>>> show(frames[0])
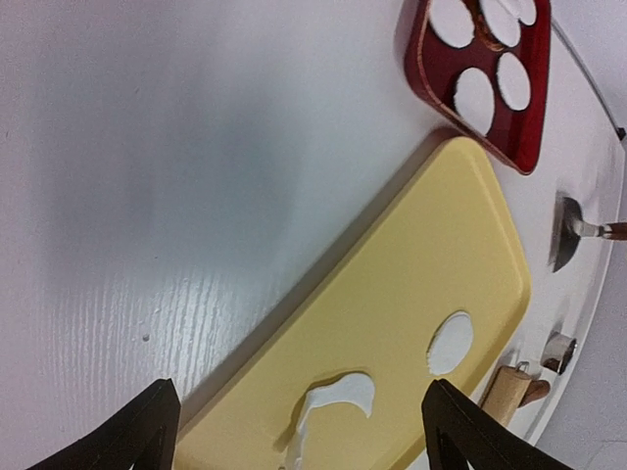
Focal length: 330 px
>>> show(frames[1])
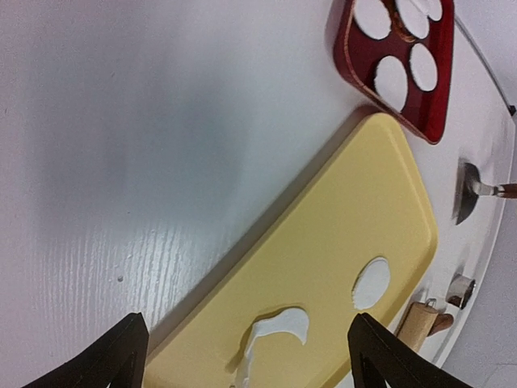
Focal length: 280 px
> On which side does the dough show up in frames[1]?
right
